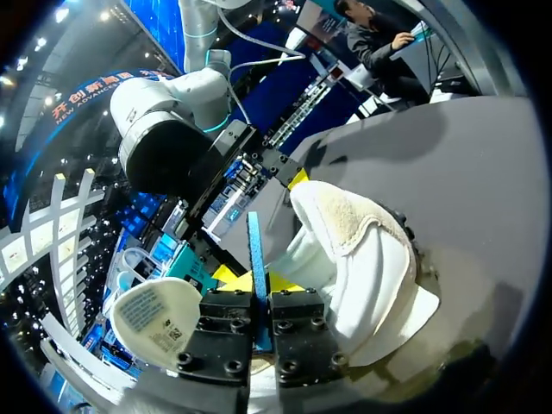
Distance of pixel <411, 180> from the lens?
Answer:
Around 16.1 cm
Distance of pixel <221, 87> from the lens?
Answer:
Around 25.8 cm
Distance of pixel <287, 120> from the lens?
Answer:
Around 214.2 cm
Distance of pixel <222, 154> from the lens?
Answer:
Around 15.4 cm
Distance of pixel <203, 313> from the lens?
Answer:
Around 7.2 cm
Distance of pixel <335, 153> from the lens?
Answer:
Around 41.3 cm
